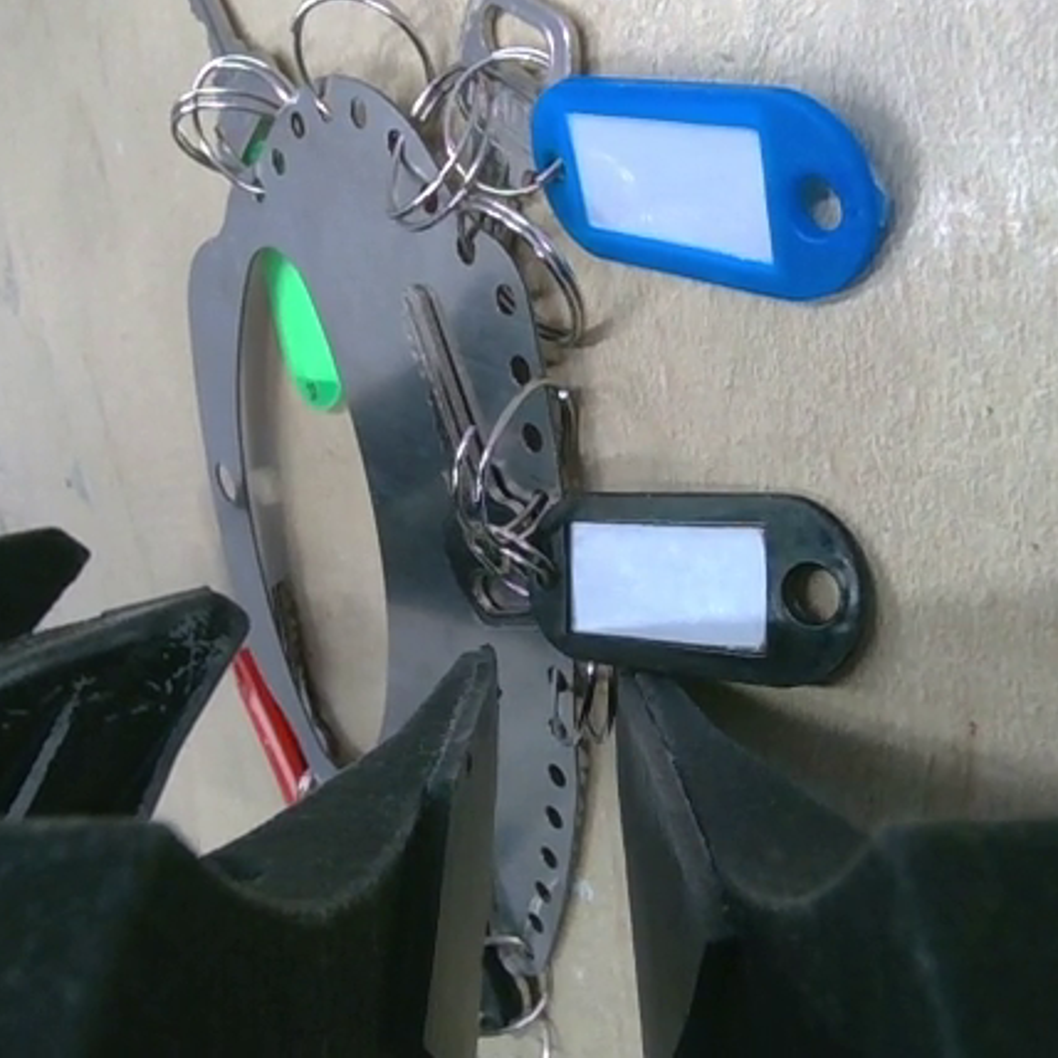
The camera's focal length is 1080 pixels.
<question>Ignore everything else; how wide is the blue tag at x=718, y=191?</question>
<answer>approximately 2.0 centimeters</answer>
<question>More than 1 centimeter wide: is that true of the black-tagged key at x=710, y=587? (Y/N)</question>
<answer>Y</answer>
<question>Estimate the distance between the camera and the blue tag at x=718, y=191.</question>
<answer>approximately 11.2 centimeters</answer>
